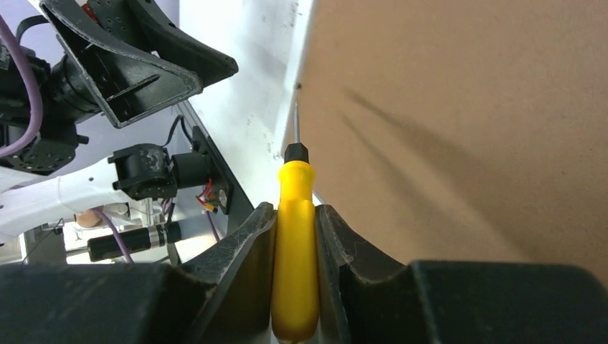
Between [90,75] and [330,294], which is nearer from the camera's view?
[330,294]

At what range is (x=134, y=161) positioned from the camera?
1.576 ft

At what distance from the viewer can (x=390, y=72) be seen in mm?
187

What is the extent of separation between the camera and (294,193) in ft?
0.456

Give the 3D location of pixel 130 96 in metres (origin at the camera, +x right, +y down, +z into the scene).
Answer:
(-0.140, -0.062, 0.252)

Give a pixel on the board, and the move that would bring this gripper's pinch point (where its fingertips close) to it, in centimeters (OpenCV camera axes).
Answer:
[466,129], offset (8.5, -3.9, 0.4)

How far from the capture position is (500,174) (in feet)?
0.473

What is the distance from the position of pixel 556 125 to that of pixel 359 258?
4.15 inches

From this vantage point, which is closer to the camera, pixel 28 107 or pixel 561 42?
pixel 561 42

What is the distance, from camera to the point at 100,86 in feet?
0.792

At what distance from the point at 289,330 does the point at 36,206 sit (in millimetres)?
509

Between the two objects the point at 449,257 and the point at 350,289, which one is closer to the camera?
the point at 350,289

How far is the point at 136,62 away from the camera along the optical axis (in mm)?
238

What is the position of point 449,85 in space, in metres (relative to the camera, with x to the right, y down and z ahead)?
(0.075, -0.044, 0.157)

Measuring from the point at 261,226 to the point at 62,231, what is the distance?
1188 mm

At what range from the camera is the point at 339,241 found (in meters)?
0.094

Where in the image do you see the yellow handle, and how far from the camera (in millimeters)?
(295, 236), 119 millimeters

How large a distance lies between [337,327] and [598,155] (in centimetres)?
11.9

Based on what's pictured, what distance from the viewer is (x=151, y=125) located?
77.2 cm
